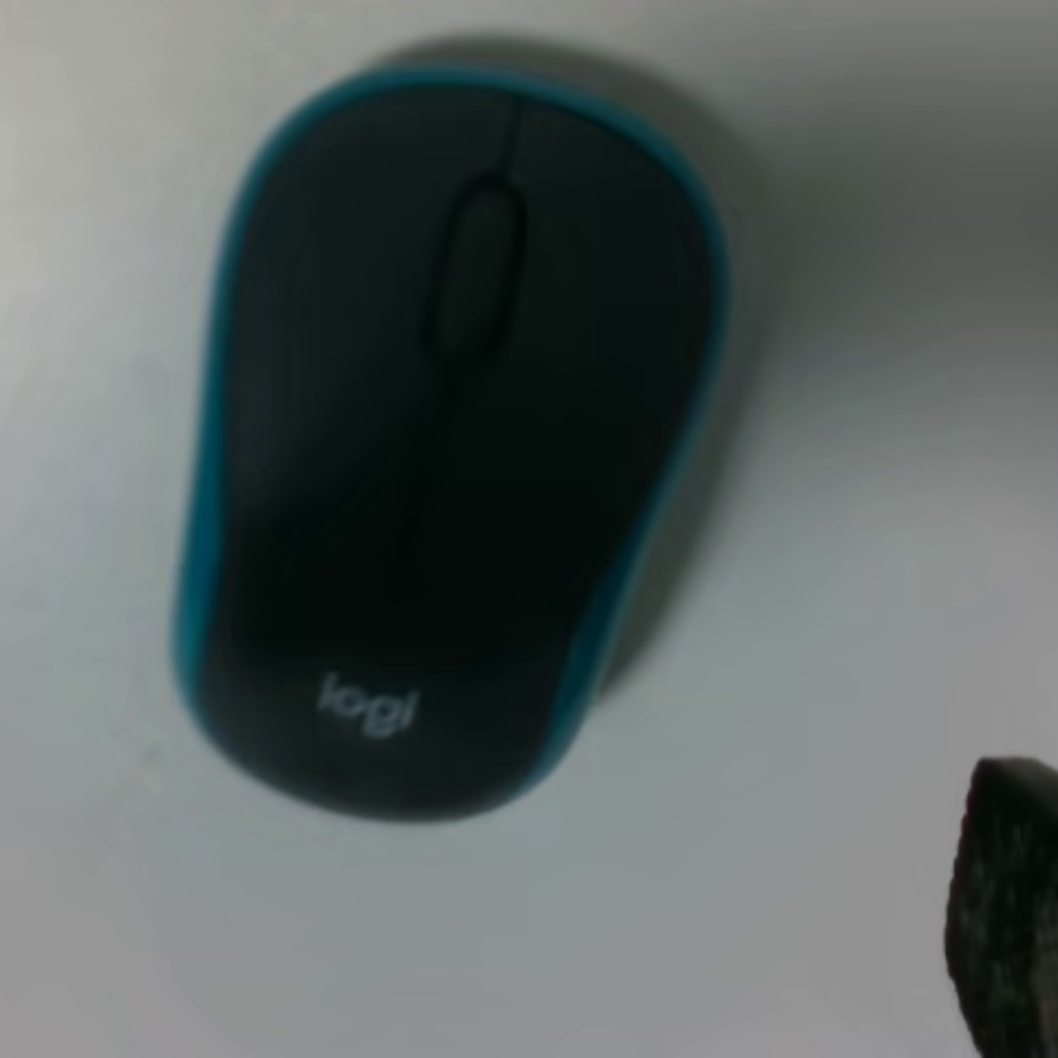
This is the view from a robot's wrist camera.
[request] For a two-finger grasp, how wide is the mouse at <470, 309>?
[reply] Best guess: 5.7 cm.
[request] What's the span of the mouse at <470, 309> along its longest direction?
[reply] close to 9.2 cm
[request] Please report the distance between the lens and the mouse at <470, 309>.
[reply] Depth: 14.5 cm.
